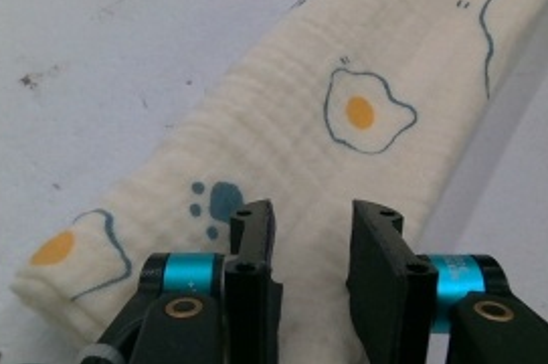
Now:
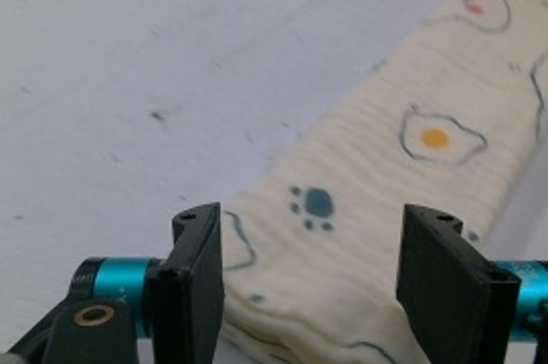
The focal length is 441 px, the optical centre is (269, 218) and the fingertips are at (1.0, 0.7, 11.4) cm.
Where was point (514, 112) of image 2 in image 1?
[456, 67]
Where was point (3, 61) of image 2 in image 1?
out of view
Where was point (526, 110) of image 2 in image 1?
[471, 61]
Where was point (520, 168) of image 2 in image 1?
[464, 133]
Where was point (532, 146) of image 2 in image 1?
[481, 102]
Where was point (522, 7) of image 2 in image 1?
out of view
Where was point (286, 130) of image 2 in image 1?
[190, 89]
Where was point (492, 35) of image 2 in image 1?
out of view
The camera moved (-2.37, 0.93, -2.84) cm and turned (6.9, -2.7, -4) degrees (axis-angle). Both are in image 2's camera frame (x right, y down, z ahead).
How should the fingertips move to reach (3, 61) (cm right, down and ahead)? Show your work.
Same point in image 1: out of view, so can't triangulate
Depth by eye: about 19.2 cm
Right of the camera = (x - centre x) * depth / focal length = (3 - 269) * 19.2 / 441 = -11.6 cm
Down from the camera = (y - centre y) * depth / focal length = (61 - 218) * 19.2 / 441 = -6.8 cm
From the fingertips = (right, down, depth) - fingertips = (-11.6, -6.8, 19.2) - (1.0, 0.7, 11.4) = (-12.6, -7.5, 7.8) cm
If I closed now, would that point be between the fingertips? no
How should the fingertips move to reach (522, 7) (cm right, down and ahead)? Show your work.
Same point in image 1: out of view, so can't triangulate
Depth by eye: about 22.1 cm
Right of the camera: about 12.9 cm
Down from the camera: about -10.7 cm
From the fingertips = (right, down, depth) - fingertips = (12.9, -10.7, 22.1) - (1.0, 0.7, 11.4) = (11.9, -11.4, 10.7) cm
If I closed now, would that point be between the fingertips? no
